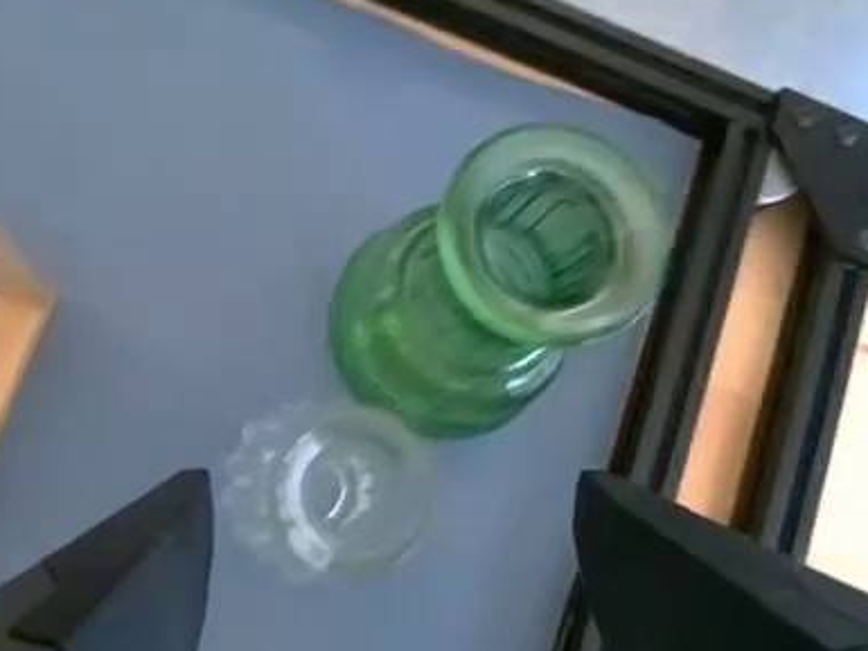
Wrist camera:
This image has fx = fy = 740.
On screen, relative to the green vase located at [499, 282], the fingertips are lower.
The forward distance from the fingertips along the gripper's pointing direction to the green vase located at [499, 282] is 5.5 centimeters.
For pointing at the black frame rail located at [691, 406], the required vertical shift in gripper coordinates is down.
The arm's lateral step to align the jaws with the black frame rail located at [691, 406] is 12.9 centimeters right.
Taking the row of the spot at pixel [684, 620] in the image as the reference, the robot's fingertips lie above it.
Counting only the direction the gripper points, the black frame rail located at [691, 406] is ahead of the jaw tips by 16.4 centimeters.
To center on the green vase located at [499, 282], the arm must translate right.
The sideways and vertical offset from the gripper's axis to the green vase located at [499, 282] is 2.6 centimeters right and 2.1 centimeters up.
